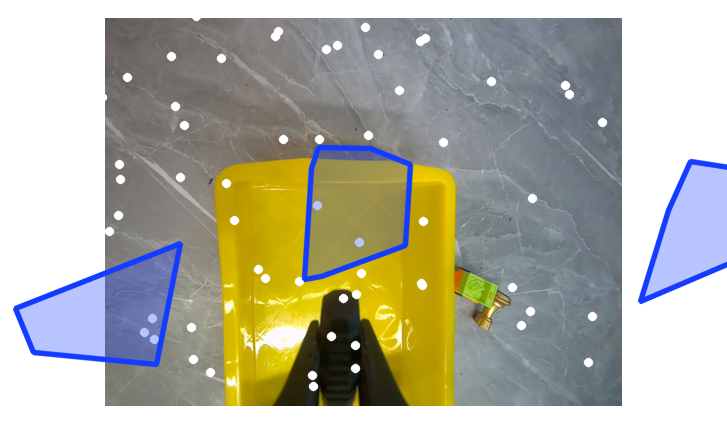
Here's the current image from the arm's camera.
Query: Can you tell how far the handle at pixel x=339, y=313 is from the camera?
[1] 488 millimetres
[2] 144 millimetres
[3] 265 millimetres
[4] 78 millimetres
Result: 4
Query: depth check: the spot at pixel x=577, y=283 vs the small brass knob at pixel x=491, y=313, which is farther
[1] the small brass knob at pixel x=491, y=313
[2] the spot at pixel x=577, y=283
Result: 2
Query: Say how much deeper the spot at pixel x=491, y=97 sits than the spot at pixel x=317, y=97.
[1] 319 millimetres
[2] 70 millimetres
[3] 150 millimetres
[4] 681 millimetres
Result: 2
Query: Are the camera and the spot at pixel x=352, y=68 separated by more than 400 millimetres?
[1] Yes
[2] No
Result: 2
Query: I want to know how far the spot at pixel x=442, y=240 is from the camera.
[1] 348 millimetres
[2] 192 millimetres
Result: 2
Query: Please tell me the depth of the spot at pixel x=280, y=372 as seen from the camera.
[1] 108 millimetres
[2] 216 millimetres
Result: 2
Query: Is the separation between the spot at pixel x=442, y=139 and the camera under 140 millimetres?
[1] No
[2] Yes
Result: 1
